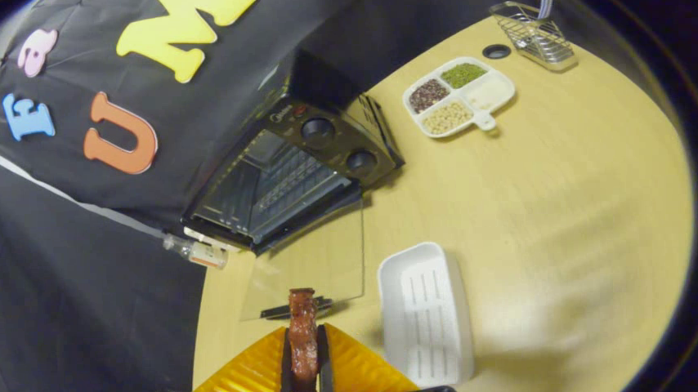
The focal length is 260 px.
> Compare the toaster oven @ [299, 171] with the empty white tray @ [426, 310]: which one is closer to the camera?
the empty white tray
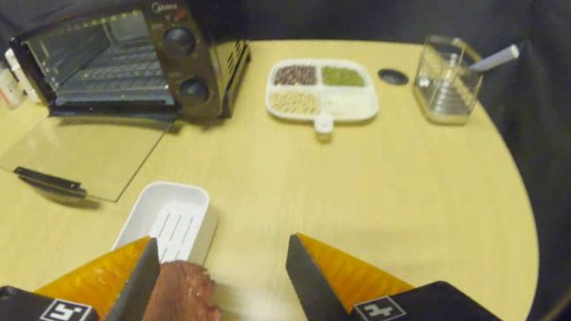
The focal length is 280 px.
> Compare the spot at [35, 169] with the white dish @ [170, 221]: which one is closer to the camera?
the white dish @ [170, 221]
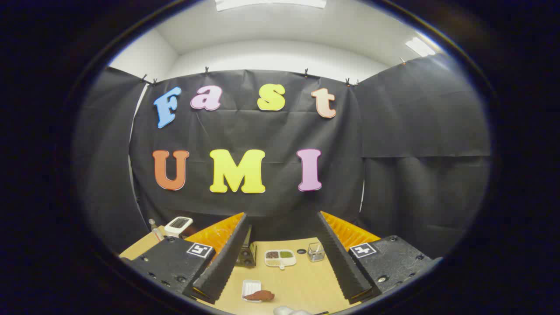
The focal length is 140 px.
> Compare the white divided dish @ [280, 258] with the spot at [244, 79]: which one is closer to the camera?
the white divided dish @ [280, 258]
